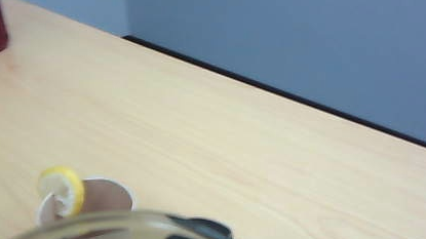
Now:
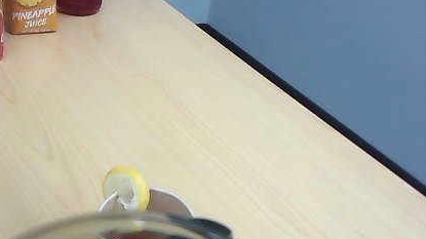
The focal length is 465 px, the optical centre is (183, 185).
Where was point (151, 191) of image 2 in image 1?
[85, 181]
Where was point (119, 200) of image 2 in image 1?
[55, 198]
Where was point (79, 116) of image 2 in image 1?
[12, 143]
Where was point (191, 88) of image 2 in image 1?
[114, 89]
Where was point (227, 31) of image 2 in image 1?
[150, 36]
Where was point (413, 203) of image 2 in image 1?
[341, 129]
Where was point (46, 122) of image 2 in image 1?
out of view
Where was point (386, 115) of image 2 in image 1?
[318, 69]
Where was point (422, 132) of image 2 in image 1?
[355, 75]
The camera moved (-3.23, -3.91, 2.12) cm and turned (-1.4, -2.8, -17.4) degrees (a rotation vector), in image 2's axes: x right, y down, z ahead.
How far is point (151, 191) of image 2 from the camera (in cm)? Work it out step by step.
In image 1: (85, 181)
Lens distortion: small
Without the rotation = (85, 181) rotated by (1.4, 2.8, 17.4) degrees = (115, 144)
Parallax in y = 144 - 191 = -47 px
Pixels from centre = 144 - 185 = -41 px
Depth = (focal length × move down - pixels from centre × move ahead) / parallax = (465 × (-3.91) - (-41) × 2.12) / (-47) = (-1818.15 - (-86.92)) / (-47) = -1731.23 / (-47) = 36.8 cm
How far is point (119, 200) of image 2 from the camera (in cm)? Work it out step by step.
In image 1: (55, 198)
Lens distortion: small
Without the rotation = (55, 198) rotated by (1.4, 2.8, 17.4) degrees = (82, 152)
Parallax in y = 152 - 200 = -48 px
Pixels from centre = 152 - 185 = -33 px
Depth = (focal length × move down - pixels from centre × move ahead) / parallax = (465 × (-3.91) - (-33) × 2.12) / (-48) = (-1818.15 - (-69.96)) / (-48) = -1748.19 / (-48) = 36.4 cm
